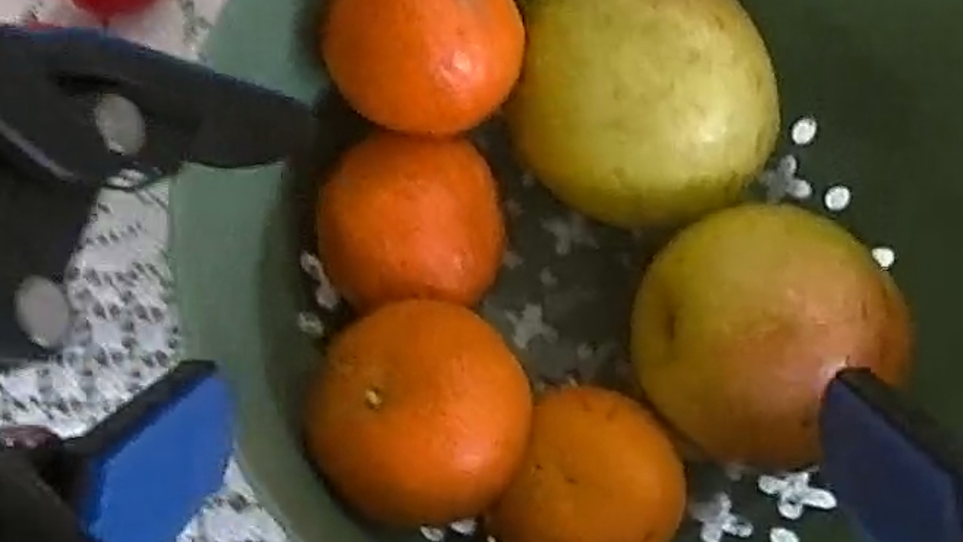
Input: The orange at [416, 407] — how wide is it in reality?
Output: 4.3 cm.
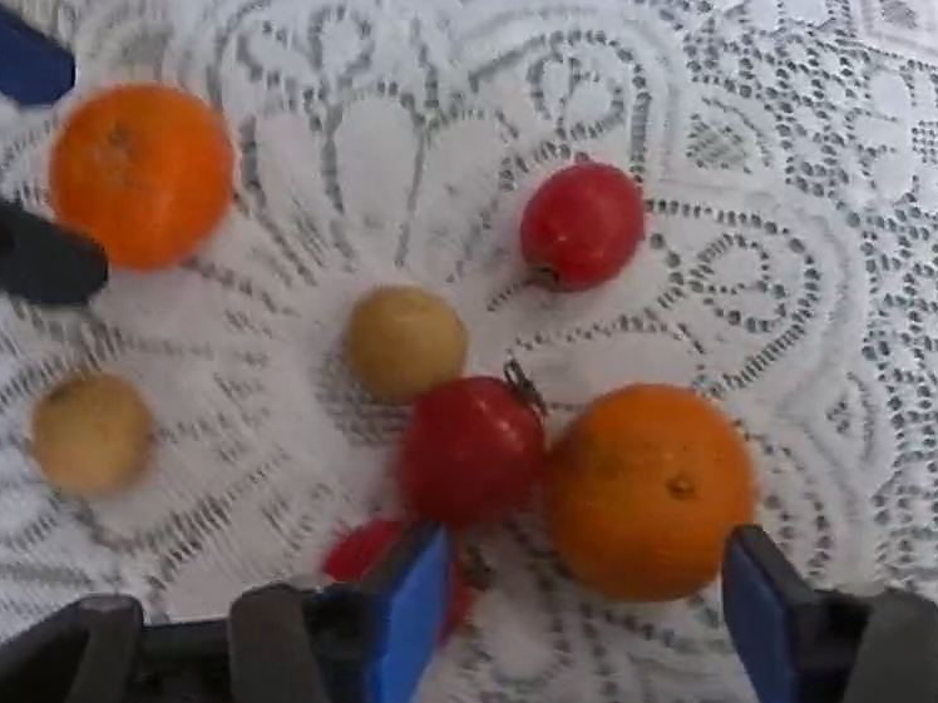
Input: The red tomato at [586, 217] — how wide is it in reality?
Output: 2.8 cm.
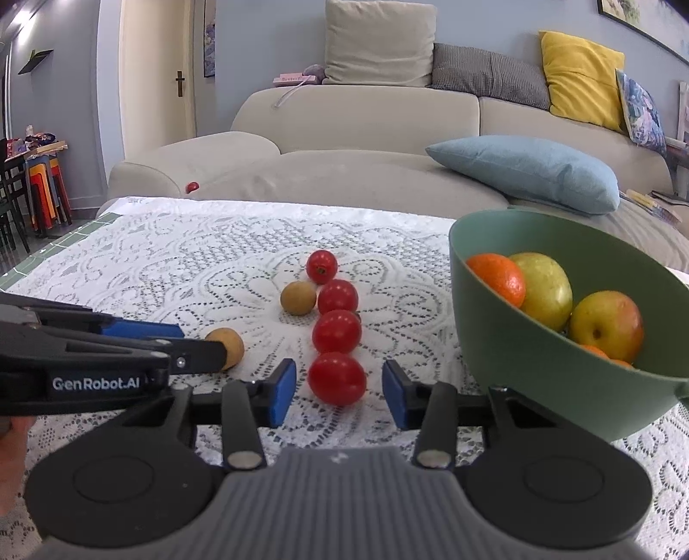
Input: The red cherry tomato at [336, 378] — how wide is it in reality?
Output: 3.2 cm.
